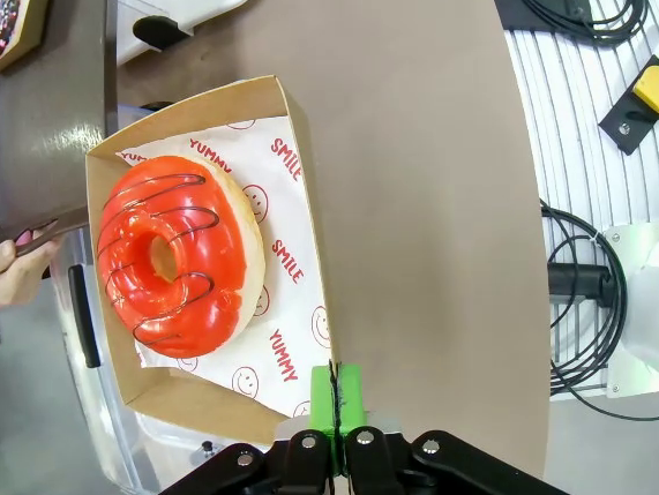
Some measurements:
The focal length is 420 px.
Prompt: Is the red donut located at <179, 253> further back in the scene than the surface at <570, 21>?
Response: No.

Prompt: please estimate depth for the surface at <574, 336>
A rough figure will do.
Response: Approx. 48cm.

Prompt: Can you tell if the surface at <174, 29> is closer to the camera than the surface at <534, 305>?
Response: No.

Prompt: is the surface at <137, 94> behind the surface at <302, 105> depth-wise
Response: Yes.

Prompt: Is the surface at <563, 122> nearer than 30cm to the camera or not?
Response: No.

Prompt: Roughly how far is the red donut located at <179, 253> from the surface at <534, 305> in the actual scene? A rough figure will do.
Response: Approx. 35cm.

